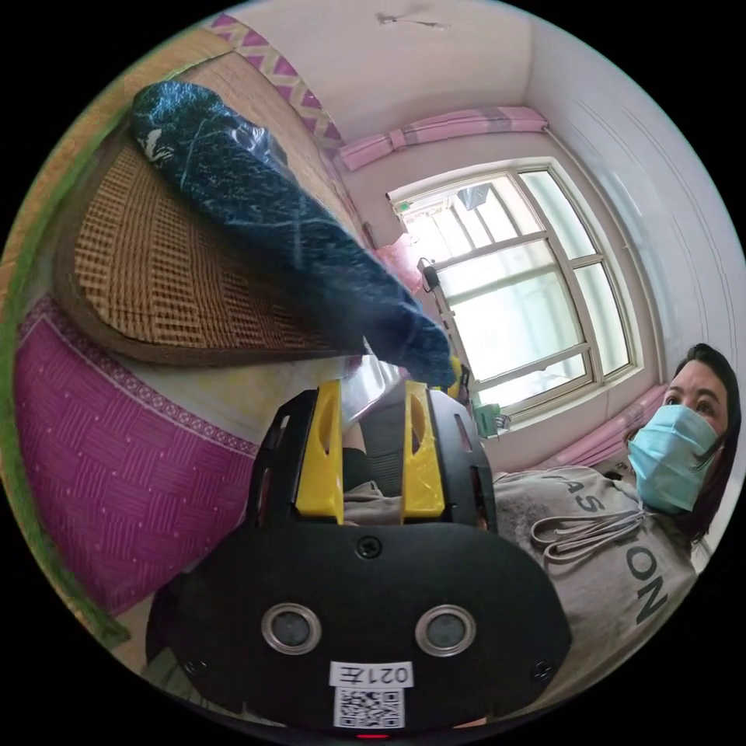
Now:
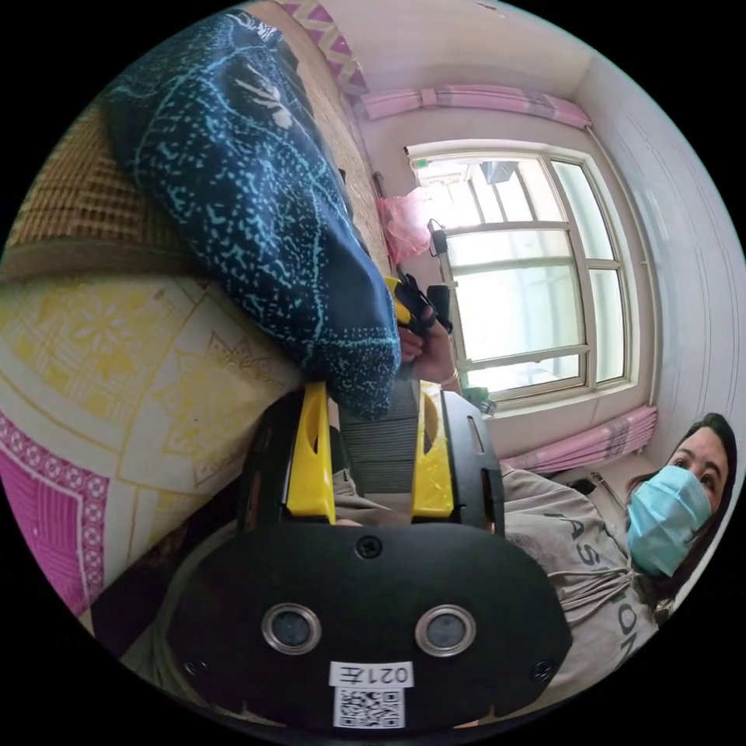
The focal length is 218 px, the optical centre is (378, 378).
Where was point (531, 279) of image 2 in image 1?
[526, 291]
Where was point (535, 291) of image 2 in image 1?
[532, 301]
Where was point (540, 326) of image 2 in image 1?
[543, 334]
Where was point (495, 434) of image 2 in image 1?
[512, 445]
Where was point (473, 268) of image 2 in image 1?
[469, 294]
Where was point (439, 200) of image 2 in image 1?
[425, 237]
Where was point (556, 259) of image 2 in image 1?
[543, 268]
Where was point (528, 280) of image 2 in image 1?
[524, 292]
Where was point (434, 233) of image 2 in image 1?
[425, 270]
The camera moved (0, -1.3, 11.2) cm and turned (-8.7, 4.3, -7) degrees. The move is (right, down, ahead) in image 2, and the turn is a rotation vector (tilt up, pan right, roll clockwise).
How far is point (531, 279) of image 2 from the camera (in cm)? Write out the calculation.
Same point in image 1: (526, 291)
Lens distortion: too large to triangulate
Estimated depth ≈ 136.3 cm
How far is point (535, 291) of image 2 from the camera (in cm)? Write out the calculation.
Same point in image 1: (532, 301)
Lens distortion: too large to triangulate
Estimated depth ≈ 138.2 cm
